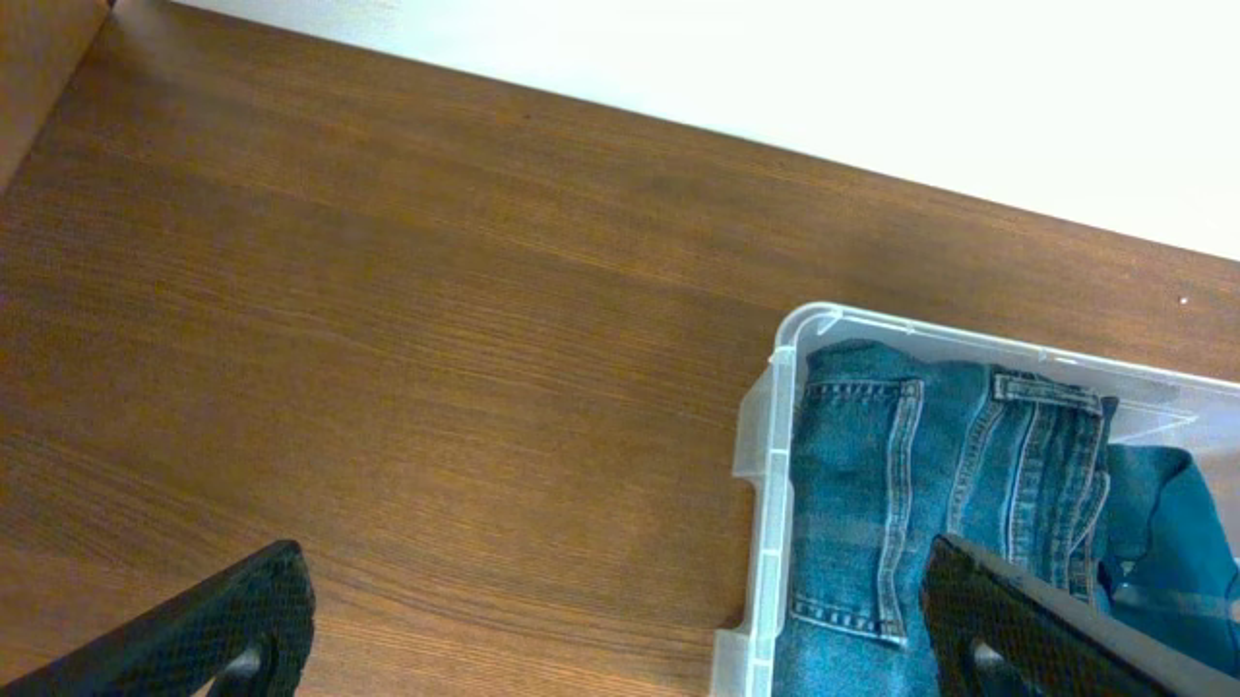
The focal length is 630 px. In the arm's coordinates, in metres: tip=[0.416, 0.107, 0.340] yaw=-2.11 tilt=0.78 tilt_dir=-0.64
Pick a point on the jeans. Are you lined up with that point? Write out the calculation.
Jeans: pixel (944, 446)
Where the gripper would land if it went straight down: (564, 558)
Offset right in the picture ≈ 0.209 m
Offset up in the picture ≈ 0.063 m
Picture right, in the arm's axes = (cos(yaw), sin(yaw)) = (cos(-2.11), sin(-2.11)) = (-0.513, -0.858)
Picture up, in the arm's axes = (-sin(yaw), cos(yaw)) = (0.858, -0.513)
Move = offset right · picture right + offset up · picture up = 0.209 · (-0.513, -0.858) + 0.063 · (0.858, -0.513) = (-0.053, -0.212) m
Goal = tip + move = (0.416, 0.107) + (-0.053, -0.212) = (0.363, -0.105) m
Length of the move = √((-0.053)² + (-0.212)²) = 0.219 m
Lined up (within 0.02 m)? 0.219 ≥ 0.02, so no
